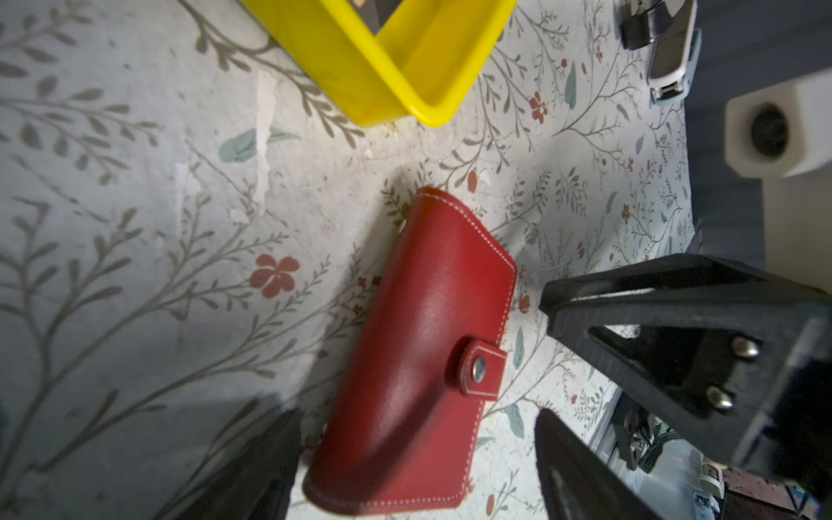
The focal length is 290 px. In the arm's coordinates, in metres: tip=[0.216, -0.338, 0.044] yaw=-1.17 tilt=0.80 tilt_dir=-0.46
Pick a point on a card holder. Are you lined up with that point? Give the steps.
Card holder: at (427, 351)
Spot straight below the gripper: (408, 420)
Offset right in the picture ≈ 0.008 m
Offset up in the picture ≈ 0.022 m
Picture right, in the arm's axes = (cos(yaw), sin(yaw)) = (cos(-1.17), sin(-1.17)) = (0.390, -0.921)
Picture up, in the arm's axes = (-sin(yaw), cos(yaw)) = (0.921, 0.390)
Move = offset right × picture right + offset up × picture up = 0.008 × (0.390, -0.921) + 0.022 × (0.921, 0.390) = (0.023, 0.001) m
Goal = tip + move = (0.216, -0.338) + (0.023, 0.001) = (0.239, -0.337) m
Length of the move = √(0.023² + 0.001²) = 0.023 m
Lined up (within 0.02 m)? 0.023 ≥ 0.02, so no
